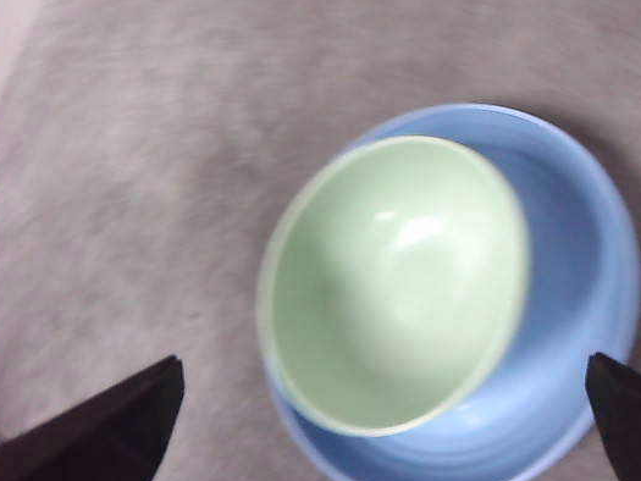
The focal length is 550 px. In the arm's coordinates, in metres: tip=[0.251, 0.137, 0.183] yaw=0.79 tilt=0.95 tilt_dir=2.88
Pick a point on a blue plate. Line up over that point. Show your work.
Blue plate: at (468, 455)
Going straight down, the gripper lands at: (579, 426)
Offset right in the image ≈ -0.057 m
Offset up in the image ≈ -0.011 m
Image right, in the arm's axes = (cos(yaw), sin(yaw)) = (cos(0.79), sin(0.79)) = (0.704, 0.710)
Image up, in the arm's axes = (-sin(yaw), cos(yaw)) = (-0.710, 0.704)
Move = offset right × image right + offset up × image up = -0.057 × (0.704, 0.710) + (-0.011) × (-0.710, 0.704) = (-0.032, -0.048) m
Target = tip + move = (0.251, 0.137) + (-0.032, -0.048) = (0.219, 0.089) m
Length of the move = √((-0.032)² + (-0.048)²) = 0.058 m
Lined up to begin with (within 0.02 m)? 0.058 ≥ 0.02, so no
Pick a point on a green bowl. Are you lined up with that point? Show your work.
Green bowl: at (394, 269)
Going straight down, the gripper lands at: (579, 426)
Offset right in the image ≈ -0.092 m
Offset up in the image ≈ 0.088 m
Image right, in the arm's axes = (cos(yaw), sin(yaw)) = (cos(0.79), sin(0.79)) = (0.704, 0.710)
Image up, in the arm's axes = (-sin(yaw), cos(yaw)) = (-0.710, 0.704)
Move = offset right × image right + offset up × image up = -0.092 × (0.704, 0.710) + 0.088 × (-0.710, 0.704) = (-0.127, -0.003) m
Target = tip + move = (0.251, 0.137) + (-0.127, -0.003) = (0.124, 0.134) m
Length of the move = √((-0.127)² + (-0.003)²) = 0.127 m
Lined up (within 0.02 m)? 0.127 ≥ 0.02, so no
